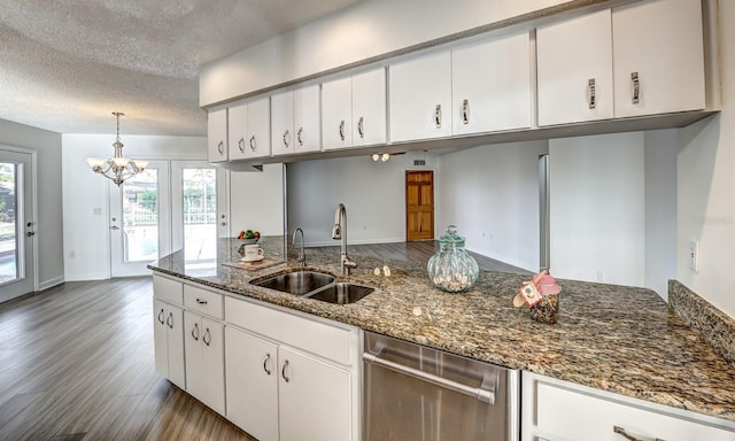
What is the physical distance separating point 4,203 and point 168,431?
4.65 meters

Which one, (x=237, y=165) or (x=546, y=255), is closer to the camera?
(x=237, y=165)

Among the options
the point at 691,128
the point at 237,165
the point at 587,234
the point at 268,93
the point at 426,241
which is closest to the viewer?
the point at 691,128

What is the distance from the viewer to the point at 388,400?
3.91ft

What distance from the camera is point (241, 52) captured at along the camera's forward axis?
238 centimetres

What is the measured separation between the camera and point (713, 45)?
1061 millimetres

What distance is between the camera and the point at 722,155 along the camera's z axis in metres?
1.01

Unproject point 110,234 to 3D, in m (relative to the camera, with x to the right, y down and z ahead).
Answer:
(-4.50, 0.25, 5.42)

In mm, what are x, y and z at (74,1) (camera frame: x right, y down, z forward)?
(-1685, -1257, 1776)

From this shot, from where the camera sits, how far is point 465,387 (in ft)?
3.28

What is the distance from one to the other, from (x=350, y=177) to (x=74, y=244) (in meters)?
5.52

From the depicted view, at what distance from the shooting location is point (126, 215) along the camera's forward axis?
17.8 feet

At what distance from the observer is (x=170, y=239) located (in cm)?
548

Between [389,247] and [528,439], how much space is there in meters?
6.54

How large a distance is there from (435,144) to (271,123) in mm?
1270

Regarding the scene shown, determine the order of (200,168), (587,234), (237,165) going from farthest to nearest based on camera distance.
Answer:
(200,168)
(587,234)
(237,165)

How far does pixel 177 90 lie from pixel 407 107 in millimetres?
2815

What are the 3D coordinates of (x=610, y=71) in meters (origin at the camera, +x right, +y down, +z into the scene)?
(0.95, -0.58, 1.20)

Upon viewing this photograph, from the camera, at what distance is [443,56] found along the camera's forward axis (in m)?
1.59

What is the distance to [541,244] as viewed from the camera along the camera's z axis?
441cm

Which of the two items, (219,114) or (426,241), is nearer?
(219,114)

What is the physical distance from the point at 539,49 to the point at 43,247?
689cm

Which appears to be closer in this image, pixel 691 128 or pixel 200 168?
pixel 691 128
